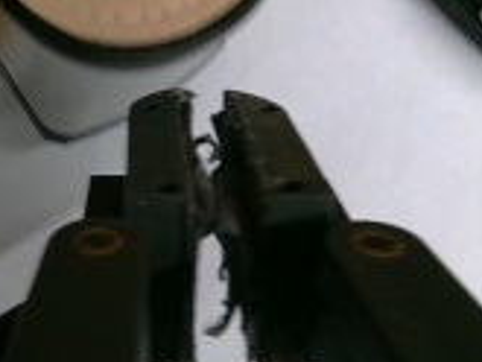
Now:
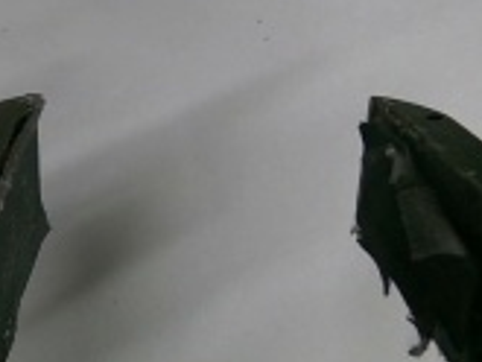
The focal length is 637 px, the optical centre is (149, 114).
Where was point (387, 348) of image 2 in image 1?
out of view
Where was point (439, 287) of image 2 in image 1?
on the gripper
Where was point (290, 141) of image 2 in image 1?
out of view
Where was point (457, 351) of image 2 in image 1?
on the gripper
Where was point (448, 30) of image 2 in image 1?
hidden
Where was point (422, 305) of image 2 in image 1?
on the gripper
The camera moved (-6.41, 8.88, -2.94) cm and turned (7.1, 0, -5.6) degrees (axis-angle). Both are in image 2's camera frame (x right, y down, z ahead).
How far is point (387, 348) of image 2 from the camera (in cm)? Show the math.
Same point in image 1: out of view, so can't triangulate
Depth ≈ 15.0 cm
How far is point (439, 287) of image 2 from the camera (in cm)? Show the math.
Same point in image 1: it moves with the camera, so can't triangulate
Depth ≈ 7.6 cm
